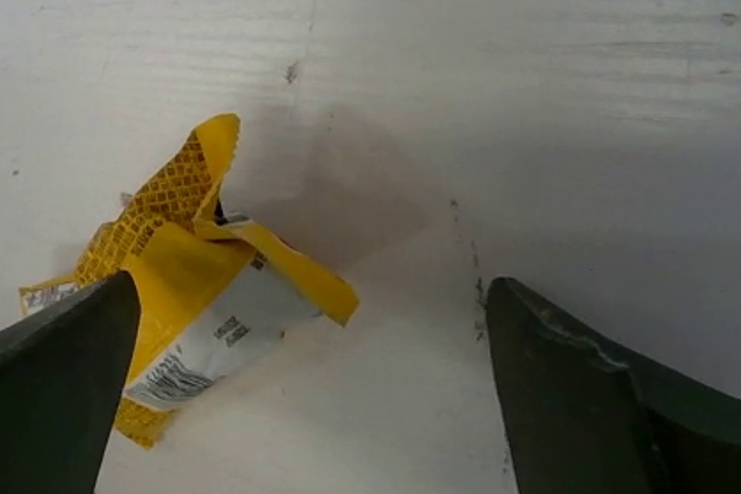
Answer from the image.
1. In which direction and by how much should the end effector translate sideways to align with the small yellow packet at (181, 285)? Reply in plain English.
The sideways correction needed to align the end effector with the small yellow packet at (181, 285) is 3 cm left.
